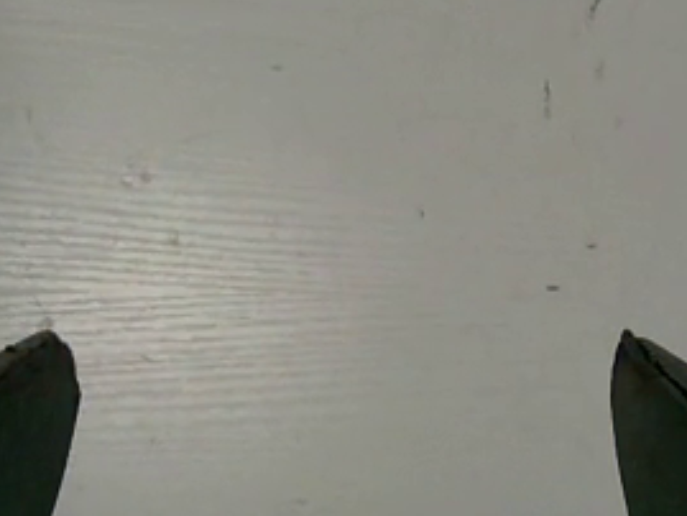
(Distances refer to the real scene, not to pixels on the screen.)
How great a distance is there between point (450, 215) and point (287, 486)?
0.343 feet

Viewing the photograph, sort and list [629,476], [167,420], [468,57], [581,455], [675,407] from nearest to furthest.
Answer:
[675,407]
[629,476]
[167,420]
[581,455]
[468,57]

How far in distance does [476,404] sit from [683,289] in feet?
0.290

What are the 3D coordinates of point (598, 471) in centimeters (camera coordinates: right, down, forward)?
(8.5, 7.1, 33.0)

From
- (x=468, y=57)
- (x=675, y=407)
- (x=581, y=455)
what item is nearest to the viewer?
(x=675, y=407)

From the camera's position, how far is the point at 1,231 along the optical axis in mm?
310

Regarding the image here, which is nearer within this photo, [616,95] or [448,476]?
[448,476]

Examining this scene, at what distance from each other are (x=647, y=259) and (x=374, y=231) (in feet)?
0.325

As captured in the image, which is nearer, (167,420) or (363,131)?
(167,420)

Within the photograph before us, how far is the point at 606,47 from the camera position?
0.366m

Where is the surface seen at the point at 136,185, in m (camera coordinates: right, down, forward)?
(-0.065, -0.023, 0.321)

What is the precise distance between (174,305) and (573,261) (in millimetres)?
136

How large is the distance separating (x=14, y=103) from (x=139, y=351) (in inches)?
3.47

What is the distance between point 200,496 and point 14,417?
0.605ft

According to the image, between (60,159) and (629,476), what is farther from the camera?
(60,159)

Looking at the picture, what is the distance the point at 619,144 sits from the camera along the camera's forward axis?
35.8 centimetres

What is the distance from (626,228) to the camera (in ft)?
1.152

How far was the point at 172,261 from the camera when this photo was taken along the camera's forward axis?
31.8 cm

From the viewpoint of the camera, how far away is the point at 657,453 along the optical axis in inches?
4.92

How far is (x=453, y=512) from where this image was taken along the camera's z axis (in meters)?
0.317

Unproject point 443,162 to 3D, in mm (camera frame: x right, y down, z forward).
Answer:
(34, -33, 343)

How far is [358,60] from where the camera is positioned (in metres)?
0.345

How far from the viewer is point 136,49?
33.0cm
